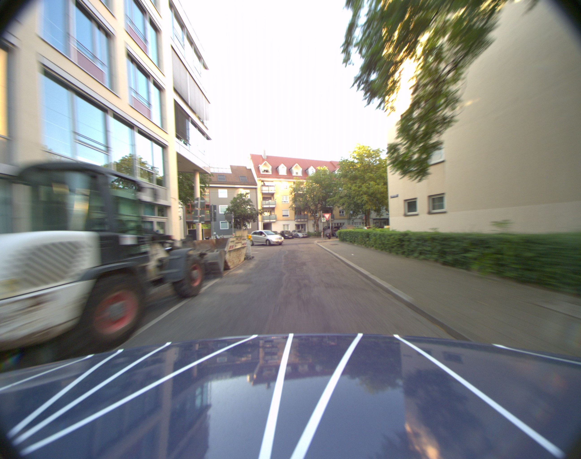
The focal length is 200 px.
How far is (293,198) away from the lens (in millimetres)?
36902

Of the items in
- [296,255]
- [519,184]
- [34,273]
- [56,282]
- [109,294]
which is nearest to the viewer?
[34,273]

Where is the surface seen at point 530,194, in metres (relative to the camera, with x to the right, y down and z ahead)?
(9.44, -1.45, 8.06)

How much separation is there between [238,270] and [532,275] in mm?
8463

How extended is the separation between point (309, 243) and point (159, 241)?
1830cm

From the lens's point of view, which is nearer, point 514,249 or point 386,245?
point 514,249

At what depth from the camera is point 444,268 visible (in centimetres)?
665

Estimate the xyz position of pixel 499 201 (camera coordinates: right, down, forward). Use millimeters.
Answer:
(9110, -1340, 8927)

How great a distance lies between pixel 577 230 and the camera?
278 inches

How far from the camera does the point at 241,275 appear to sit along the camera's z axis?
779 centimetres

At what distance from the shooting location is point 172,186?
12.0 meters

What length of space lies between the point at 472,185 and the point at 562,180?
9.00ft

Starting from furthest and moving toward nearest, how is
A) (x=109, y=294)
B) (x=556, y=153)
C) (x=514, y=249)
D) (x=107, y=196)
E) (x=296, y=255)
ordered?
(x=296, y=255) → (x=556, y=153) → (x=514, y=249) → (x=107, y=196) → (x=109, y=294)

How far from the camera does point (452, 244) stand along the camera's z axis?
20.6 ft

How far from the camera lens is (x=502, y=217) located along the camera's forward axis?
8882 millimetres

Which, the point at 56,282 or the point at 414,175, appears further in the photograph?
the point at 414,175

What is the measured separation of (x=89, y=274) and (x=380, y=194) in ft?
95.3

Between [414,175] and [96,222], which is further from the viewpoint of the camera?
[414,175]

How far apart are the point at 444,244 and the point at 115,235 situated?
328 inches

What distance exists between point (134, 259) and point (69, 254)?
113cm

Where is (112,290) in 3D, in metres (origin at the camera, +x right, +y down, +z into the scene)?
(-2.52, 0.82, 2.86)

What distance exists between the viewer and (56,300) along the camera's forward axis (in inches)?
90.5

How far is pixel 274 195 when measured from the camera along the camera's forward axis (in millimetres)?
41182
